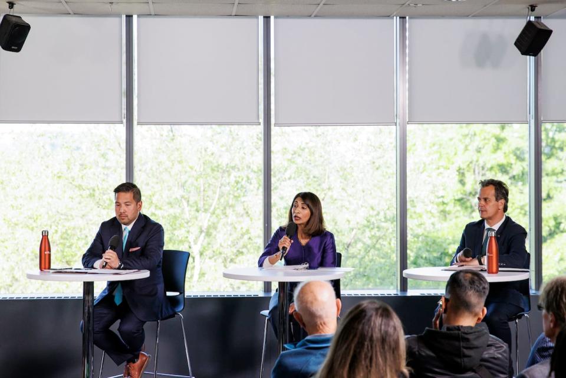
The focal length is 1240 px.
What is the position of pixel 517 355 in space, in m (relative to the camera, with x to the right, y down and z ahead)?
(1.71, 1.22, 9.03)

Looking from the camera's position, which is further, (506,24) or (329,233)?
(506,24)

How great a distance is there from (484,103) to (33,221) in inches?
161

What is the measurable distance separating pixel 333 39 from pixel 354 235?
68.7 inches

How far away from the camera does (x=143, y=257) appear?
337 inches

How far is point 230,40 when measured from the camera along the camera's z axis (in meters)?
10.9

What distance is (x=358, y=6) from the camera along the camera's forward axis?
33.8ft

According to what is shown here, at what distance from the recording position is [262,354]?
9960mm

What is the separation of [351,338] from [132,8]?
753cm

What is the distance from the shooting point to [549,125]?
36.6 ft

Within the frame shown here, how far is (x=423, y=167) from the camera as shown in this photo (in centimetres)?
1098

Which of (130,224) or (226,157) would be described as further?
(226,157)

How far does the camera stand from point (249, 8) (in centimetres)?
1036

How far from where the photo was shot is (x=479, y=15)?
10.9m

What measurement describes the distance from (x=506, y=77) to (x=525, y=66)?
0.68ft

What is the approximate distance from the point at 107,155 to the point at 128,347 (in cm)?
241

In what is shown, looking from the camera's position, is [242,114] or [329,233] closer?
[329,233]

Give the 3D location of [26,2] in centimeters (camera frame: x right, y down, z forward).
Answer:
(-204, -148, 983)

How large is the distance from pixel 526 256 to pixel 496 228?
0.35m

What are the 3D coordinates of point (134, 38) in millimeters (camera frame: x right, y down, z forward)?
(-1298, -1313, 10791)

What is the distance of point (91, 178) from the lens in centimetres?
1054
